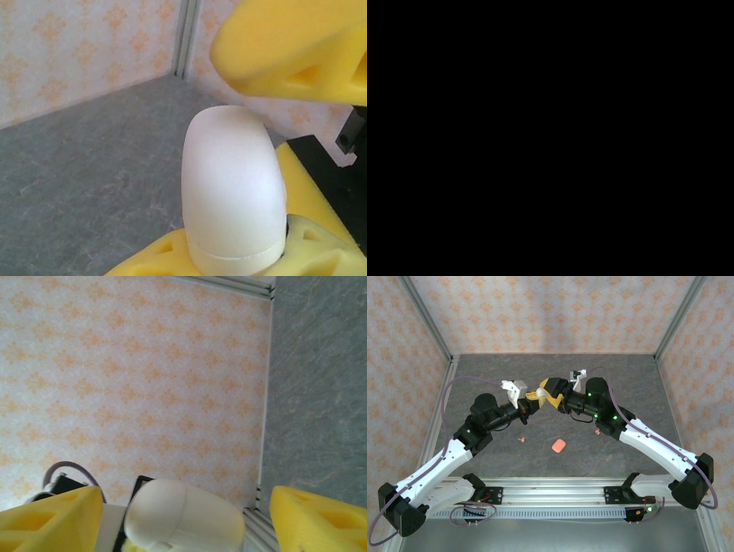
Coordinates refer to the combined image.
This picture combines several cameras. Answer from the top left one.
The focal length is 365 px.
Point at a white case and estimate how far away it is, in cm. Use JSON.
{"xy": [234, 185], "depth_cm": 6.5}
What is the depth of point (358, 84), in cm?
6.7
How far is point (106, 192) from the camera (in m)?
0.543
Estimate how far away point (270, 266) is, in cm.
6.7
